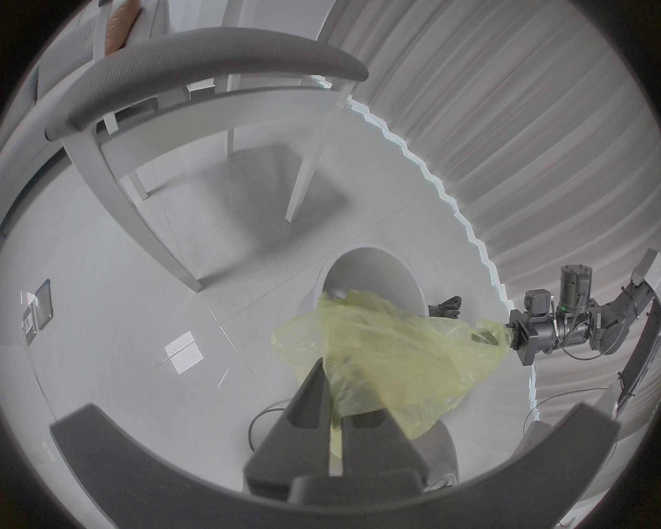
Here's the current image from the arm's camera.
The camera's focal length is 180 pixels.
Input: I need to know if the point at (x=435, y=245) is closer than 40 centimeters to the camera.
Output: No.
Input: How much more distant than the point at (x=261, y=382) is the point at (x=301, y=123), in centimetres? Digits only.
Output: 42.9
Input: The point at (x=297, y=130) — depth, in centimetres? Digits only.
Output: 75.1
